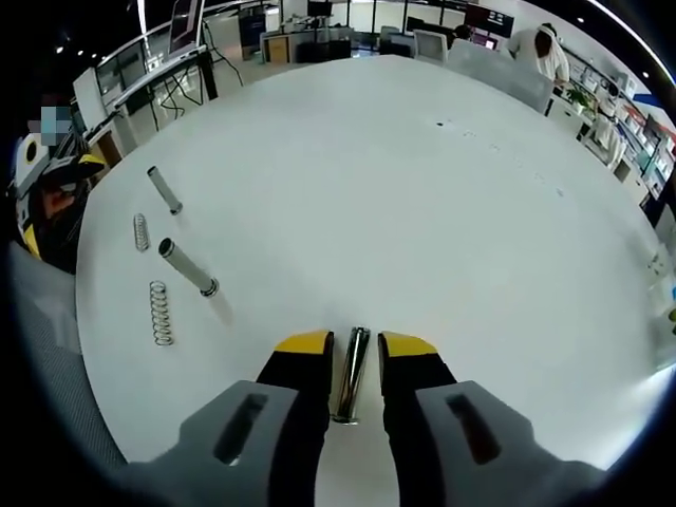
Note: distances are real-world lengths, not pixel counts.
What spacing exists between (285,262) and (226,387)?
0.102 meters

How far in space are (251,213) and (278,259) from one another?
0.201ft

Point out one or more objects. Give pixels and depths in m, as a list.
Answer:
- metal pin (349, 383): 0.112 m

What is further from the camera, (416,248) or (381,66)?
(381,66)

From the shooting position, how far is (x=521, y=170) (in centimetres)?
27.4

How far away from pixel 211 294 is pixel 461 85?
0.867 m

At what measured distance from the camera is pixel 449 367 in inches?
4.65

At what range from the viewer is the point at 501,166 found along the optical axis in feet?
0.895

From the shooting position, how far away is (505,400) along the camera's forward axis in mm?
96

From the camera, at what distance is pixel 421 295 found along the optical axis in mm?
150

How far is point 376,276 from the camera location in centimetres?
16.0

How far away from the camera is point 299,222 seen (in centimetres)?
19.0

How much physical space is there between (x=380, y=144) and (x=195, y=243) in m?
0.251

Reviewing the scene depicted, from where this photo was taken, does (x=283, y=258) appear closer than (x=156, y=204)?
Yes

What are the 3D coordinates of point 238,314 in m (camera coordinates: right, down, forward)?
(-0.076, 0.049, 0.138)

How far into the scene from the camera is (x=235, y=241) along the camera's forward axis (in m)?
0.176

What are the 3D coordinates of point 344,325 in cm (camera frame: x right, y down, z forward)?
(-0.1, 5.2, 13.7)

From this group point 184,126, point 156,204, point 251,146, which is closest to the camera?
point 156,204
